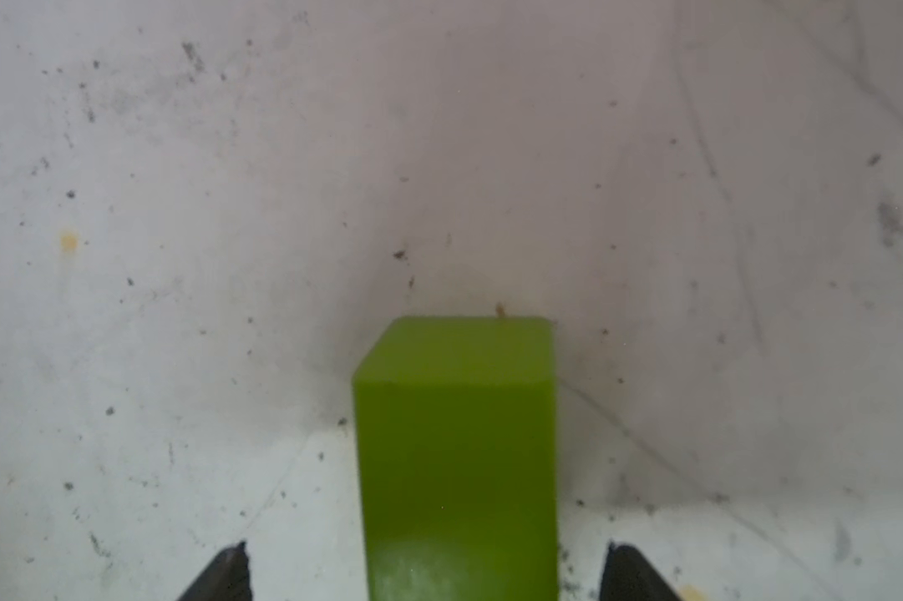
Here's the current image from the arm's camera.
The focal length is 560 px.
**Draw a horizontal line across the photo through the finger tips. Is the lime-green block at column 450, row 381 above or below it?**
above

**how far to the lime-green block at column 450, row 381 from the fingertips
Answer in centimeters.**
3.8

